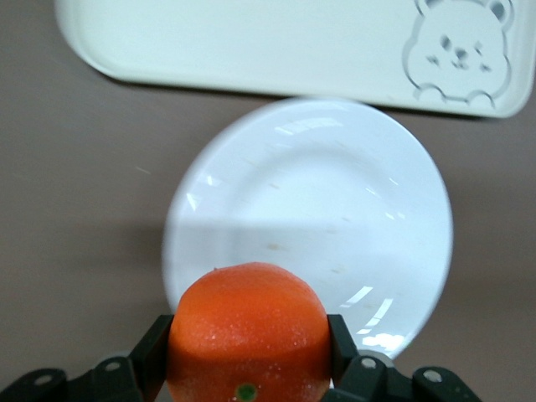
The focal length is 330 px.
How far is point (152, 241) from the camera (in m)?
0.240
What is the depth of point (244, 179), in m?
0.242
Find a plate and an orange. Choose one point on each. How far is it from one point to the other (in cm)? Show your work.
Plate: pixel (316, 188), depth: about 26.4 cm
Orange: pixel (248, 341), depth: about 12.2 cm
Gap in the image plane: about 8.0 cm
Depth gap = 26.4 - 12.2 = 14.2 cm
Distance = sqrt(gap in the image plane^2 + depth gap^2) = sqrt(8.0^2 + 14.2^2) = 16.3 cm
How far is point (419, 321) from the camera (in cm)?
28.6
